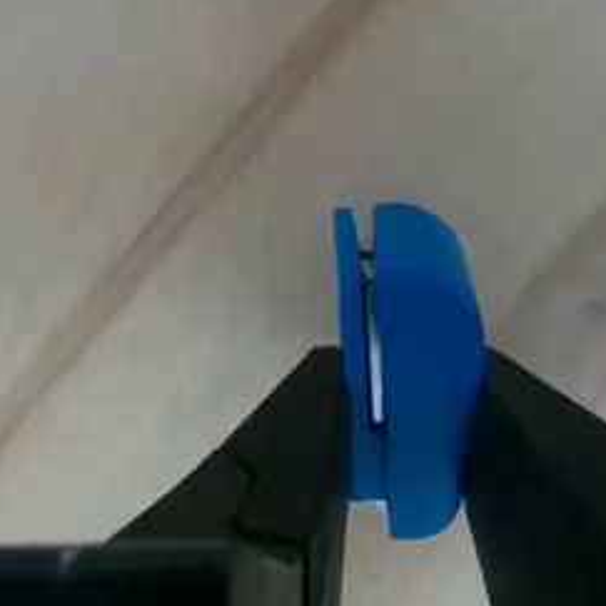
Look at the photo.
The small blue stapler — how long is it? Roughly is fine.
Answer: 4 cm.
How far away from the viewer does the small blue stapler sit?
A. 18 cm B. 10 cm
Answer: B
Would a ruler show the small blue stapler as wider than 4.1 cm?
A. Yes B. No
Answer: B
